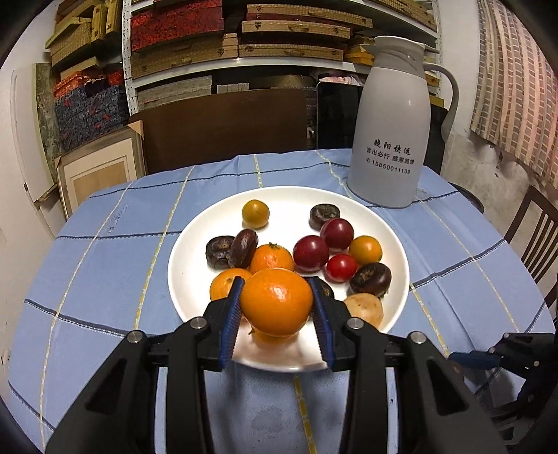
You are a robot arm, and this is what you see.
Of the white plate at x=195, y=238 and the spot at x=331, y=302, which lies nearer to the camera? the spot at x=331, y=302
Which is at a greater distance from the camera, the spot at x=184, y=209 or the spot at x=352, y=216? the spot at x=184, y=209
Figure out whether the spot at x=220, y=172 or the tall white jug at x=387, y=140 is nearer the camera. the tall white jug at x=387, y=140
